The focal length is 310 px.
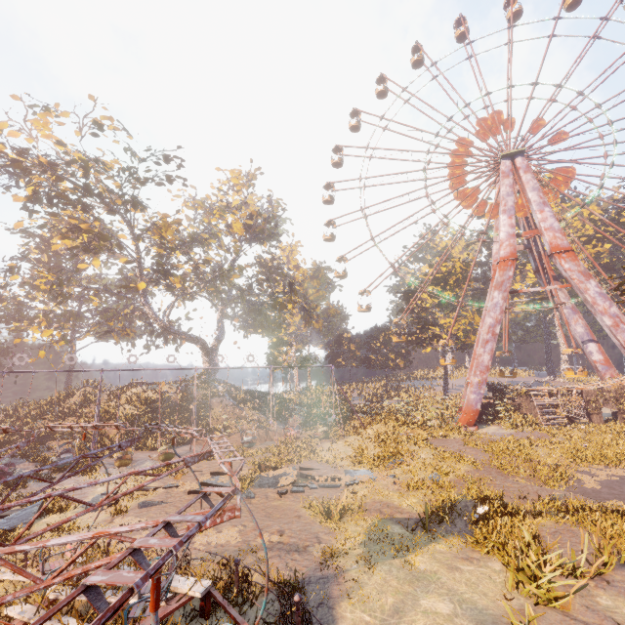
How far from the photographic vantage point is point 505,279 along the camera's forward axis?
29.5 metres

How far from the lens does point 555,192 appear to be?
3325cm

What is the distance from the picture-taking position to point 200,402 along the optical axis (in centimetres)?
3083

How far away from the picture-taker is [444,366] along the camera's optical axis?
149 ft

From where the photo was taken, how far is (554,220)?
29.4 meters

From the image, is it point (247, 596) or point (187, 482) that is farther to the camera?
point (187, 482)

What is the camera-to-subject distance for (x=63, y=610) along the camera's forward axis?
22.9 feet

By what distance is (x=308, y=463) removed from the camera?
19.1m

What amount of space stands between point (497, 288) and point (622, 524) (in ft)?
77.1

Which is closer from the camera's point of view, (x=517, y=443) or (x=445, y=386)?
(x=517, y=443)

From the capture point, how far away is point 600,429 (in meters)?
23.6

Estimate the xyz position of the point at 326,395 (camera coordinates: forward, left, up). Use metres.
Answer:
(57.53, -2.61, -15.19)

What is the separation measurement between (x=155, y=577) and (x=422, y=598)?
8.05 meters

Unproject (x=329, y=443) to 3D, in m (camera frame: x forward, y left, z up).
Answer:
(24.45, -1.34, -10.28)

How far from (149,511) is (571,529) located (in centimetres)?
1520

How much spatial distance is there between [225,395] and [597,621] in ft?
105

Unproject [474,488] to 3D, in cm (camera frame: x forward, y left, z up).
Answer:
(1294, -669, -730)

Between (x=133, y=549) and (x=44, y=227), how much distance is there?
34529mm

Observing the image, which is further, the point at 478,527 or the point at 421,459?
the point at 421,459

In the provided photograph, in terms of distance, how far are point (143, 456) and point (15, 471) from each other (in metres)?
7.32

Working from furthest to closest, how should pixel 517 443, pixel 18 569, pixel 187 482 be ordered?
pixel 517 443, pixel 187 482, pixel 18 569

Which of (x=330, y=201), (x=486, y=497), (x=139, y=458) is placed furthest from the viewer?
(x=330, y=201)

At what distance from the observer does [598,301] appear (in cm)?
2636
